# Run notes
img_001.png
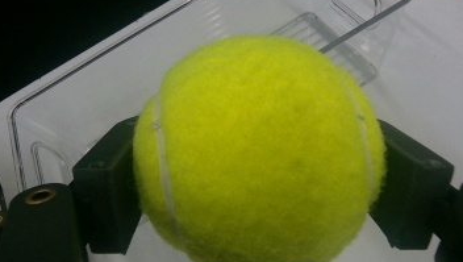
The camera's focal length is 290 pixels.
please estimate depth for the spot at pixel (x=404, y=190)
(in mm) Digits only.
73
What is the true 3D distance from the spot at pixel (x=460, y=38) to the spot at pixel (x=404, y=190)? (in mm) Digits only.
233
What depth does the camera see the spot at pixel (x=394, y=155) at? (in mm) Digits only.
77
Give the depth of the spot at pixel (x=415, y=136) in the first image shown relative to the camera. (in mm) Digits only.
205
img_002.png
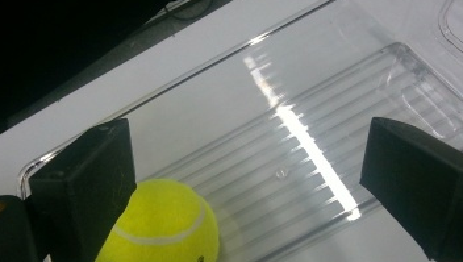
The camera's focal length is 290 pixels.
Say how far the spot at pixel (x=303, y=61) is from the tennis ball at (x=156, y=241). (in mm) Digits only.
174
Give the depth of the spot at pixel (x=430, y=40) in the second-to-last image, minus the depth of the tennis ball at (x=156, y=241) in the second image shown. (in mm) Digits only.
109
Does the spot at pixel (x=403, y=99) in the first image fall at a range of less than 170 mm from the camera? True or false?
false
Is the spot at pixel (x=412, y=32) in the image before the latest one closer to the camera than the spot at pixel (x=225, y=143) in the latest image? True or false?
false
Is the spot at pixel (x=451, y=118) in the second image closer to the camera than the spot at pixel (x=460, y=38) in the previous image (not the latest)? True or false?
true
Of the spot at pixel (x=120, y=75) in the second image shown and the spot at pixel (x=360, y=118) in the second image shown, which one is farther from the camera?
spot at pixel (x=120, y=75) in the second image shown
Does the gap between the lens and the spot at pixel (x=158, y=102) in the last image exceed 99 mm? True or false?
true
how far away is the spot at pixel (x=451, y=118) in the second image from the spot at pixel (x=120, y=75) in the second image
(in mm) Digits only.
266
